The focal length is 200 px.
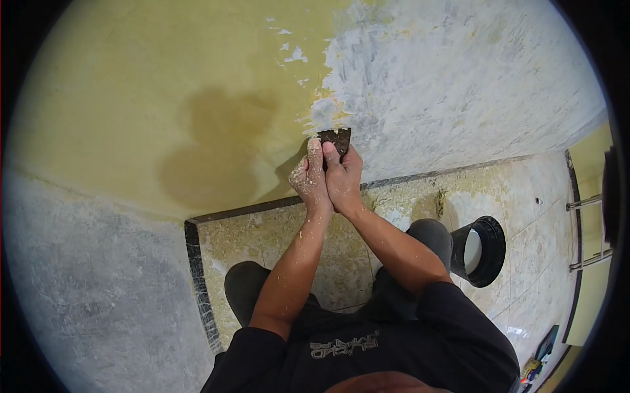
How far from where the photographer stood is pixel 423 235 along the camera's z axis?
1.178 ft

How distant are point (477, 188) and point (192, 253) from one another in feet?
4.282

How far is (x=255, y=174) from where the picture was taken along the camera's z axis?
0.432m

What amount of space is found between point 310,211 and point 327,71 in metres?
0.225

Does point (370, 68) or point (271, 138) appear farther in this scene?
point (271, 138)

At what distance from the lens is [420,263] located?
0.298m

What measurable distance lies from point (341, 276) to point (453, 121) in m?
0.617

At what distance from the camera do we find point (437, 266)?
0.958 ft

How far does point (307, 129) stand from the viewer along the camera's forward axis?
0.970 ft

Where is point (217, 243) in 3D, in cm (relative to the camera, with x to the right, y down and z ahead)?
(-39.3, 19.2, 76.4)

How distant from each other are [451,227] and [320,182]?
27.98 inches

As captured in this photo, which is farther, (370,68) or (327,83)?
(327,83)

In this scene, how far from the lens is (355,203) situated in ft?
1.065

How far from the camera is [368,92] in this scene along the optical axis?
0.226m

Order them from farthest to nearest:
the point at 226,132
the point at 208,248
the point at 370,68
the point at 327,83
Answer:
the point at 208,248 > the point at 226,132 > the point at 327,83 > the point at 370,68

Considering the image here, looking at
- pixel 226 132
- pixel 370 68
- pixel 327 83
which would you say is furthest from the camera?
pixel 226 132

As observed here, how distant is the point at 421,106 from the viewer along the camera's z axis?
0.262 meters

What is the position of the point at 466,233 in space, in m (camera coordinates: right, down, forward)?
(0.481, 0.112, 0.480)

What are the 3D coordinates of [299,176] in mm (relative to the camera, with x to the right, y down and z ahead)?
(-20, -35, 336)

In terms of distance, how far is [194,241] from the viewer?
0.741 metres

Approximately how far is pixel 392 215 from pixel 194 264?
81.2 centimetres

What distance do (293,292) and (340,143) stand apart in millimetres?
269

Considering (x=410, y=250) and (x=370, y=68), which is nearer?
(x=370, y=68)
